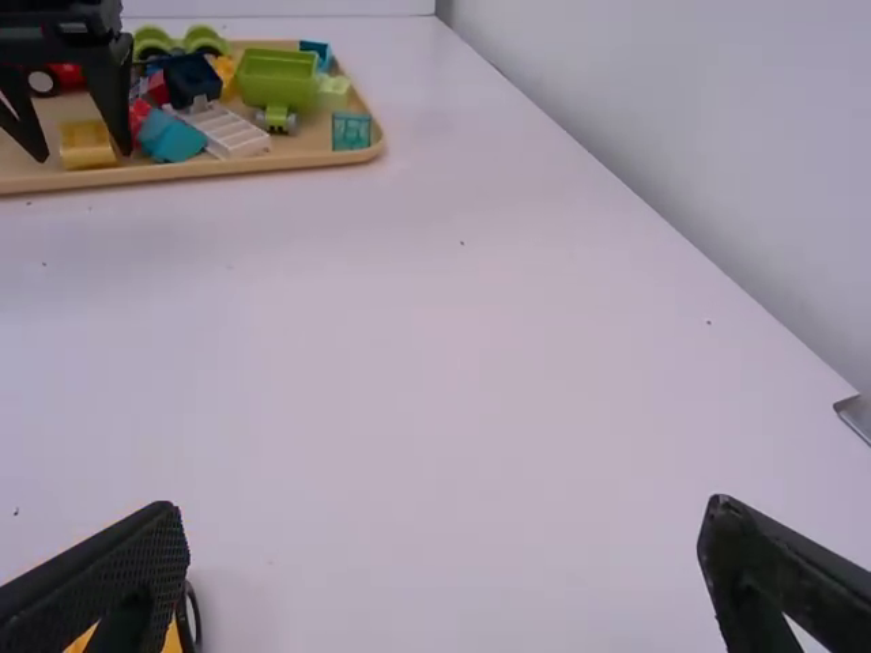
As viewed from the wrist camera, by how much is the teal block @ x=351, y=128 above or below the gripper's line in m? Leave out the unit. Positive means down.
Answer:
-0.032
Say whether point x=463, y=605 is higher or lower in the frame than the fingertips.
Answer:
Lower.
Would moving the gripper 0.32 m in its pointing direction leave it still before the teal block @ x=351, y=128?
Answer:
Yes.
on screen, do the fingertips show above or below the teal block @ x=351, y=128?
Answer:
Below.
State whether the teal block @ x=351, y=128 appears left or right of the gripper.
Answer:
left
